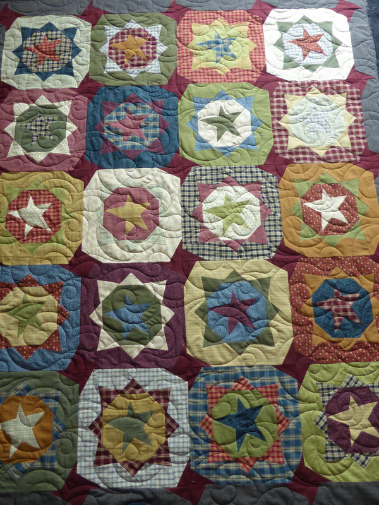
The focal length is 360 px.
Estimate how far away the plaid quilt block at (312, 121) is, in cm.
139.4
